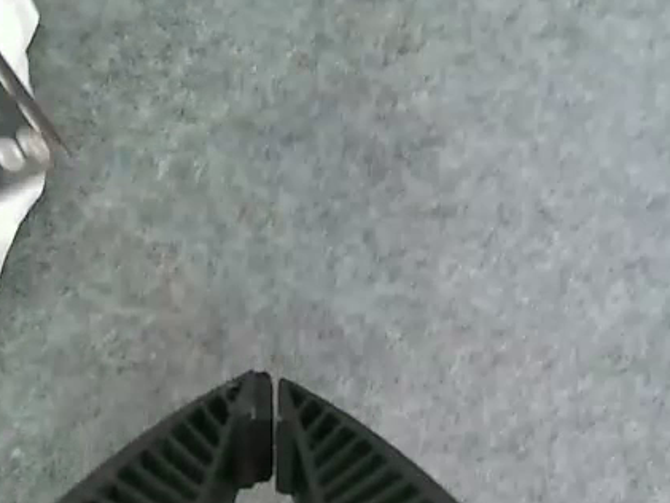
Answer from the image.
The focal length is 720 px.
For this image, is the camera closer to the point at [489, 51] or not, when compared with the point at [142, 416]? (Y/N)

N

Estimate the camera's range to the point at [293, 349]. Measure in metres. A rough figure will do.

0.25

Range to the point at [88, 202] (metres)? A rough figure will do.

0.24

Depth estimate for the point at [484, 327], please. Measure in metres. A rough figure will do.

0.27

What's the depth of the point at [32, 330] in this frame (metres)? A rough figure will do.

0.23

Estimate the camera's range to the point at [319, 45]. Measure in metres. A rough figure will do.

0.26

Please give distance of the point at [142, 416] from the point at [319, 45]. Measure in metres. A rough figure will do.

0.14

